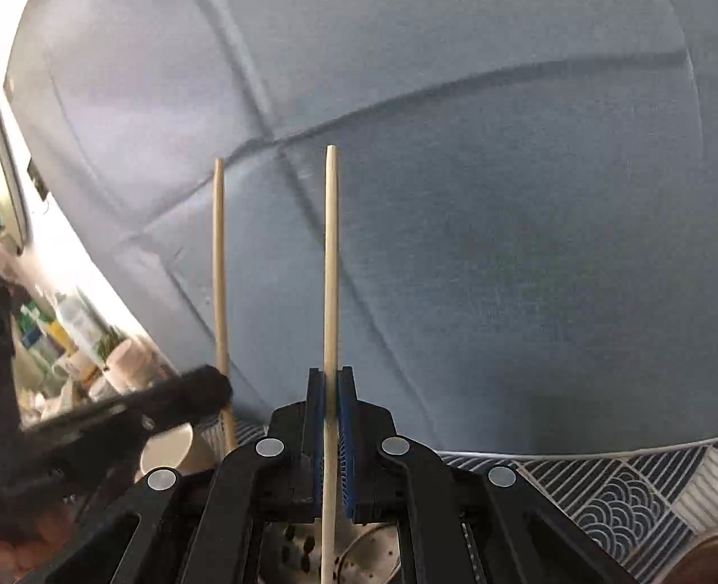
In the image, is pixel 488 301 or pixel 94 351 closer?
pixel 488 301

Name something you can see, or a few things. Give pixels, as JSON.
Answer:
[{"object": "cluttered shelf", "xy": [69, 335]}]

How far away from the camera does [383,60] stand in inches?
4.84

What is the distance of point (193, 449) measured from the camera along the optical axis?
36.9 cm

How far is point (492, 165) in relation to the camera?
136 millimetres

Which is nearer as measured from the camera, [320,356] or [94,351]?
[320,356]

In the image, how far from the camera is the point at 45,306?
0.603 m

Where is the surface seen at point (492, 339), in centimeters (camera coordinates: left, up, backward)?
(-8.1, -2.8, -20.0)

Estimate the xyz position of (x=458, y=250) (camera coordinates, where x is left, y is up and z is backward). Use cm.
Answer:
(-5.1, 2.1, -17.1)

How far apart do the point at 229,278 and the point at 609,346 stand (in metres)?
0.271

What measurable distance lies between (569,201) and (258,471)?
6.09 inches

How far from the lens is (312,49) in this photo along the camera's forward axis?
0.421 feet

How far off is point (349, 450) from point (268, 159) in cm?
15.4

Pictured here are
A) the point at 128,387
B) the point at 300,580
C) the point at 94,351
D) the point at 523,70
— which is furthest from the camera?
the point at 94,351

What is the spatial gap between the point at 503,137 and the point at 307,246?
0.418ft

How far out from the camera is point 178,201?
224 millimetres

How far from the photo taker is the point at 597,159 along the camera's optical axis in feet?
0.373

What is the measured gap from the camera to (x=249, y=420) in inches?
18.20
